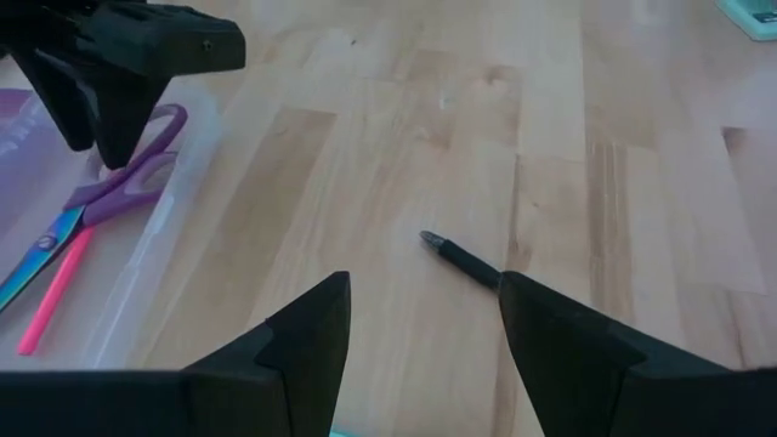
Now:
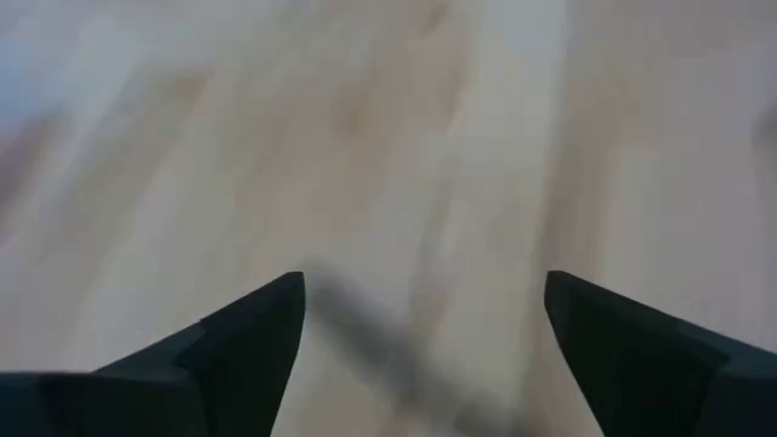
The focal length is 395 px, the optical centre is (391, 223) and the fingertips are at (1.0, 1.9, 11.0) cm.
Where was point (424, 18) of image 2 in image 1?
[489, 74]
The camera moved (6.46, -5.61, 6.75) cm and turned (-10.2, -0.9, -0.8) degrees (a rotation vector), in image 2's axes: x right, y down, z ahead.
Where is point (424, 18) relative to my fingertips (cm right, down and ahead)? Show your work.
Same point in image 1: (489, 74)
Lens distortion: small
Without the rotation = (489, 74) rotated by (10.2, 0.9, 0.8) degrees = (508, -12)
Disparity in x = 508 - 424 = 84 px
Pixels from centre = 508 - 391 = 117 px
Depth = (focal length * move right - pixels from centre * move ahead) / disparity = (395 * 6.46 - 117 * 6.75) / 84 = (2551.7 - 789.75) / 84 = 1761.95 / 84 = 21.0 cm
Right of the camera = (x - centre x) * depth / focal length = (424 - 391) * 21.0 / 395 = 1.8 cm
Down from the camera = (y - centre y) * depth / focal length = (18 - 223) * 21.0 / 395 = -10.9 cm
From the fingertips = (right, down, depth) - fingertips = (1.8, -10.9, 21.0) - (1.0, 1.9, 11.0) = (0.8, -12.8, 10.0) cm
Between the fingers? no
